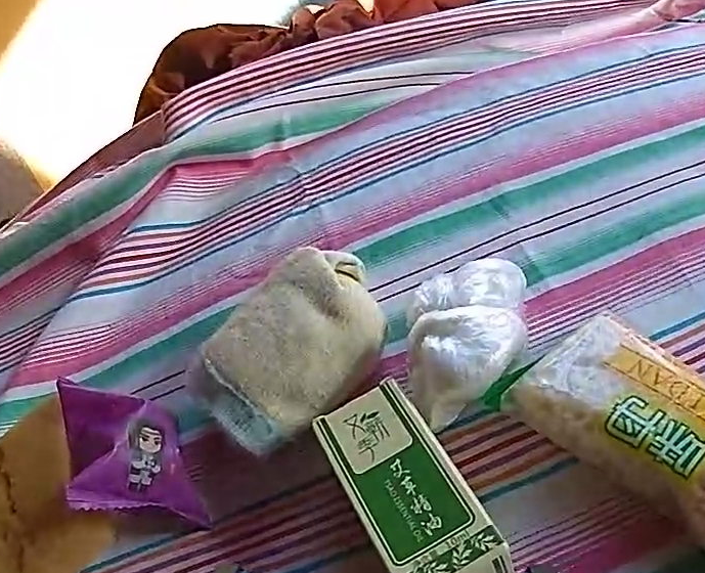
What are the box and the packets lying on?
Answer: a striped cloth
The green box located at (412, 505) vs the spot located at (29, 511), which is nearer the lens?
Answer: green box
Is it the case that the rolled sock located at (290, 347) lies farther from the camera than the spot at pixel (156, 39)?
Answer: No
The spot located at (673, 449) — depth? Give it in centimeters. Leave out the unit.
Answer: 15.5
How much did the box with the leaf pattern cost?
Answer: The photo doesn't show what the box cost, so I can't tell.
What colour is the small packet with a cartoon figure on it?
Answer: The packet with the cartoon figure is purple.
how far between the spot located at (29, 511) and the rolled sock located at (290, 347)
Give it in centimeters. Leave out the unit.
Answer: 11.9
